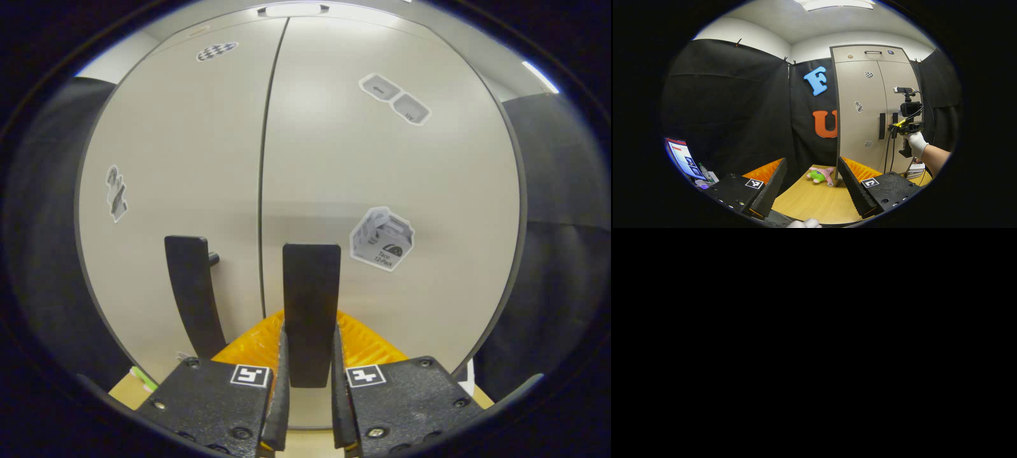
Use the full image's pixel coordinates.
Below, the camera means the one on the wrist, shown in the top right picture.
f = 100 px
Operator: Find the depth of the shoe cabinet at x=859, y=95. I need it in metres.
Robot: 0.460 m
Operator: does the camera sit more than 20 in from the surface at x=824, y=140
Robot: yes
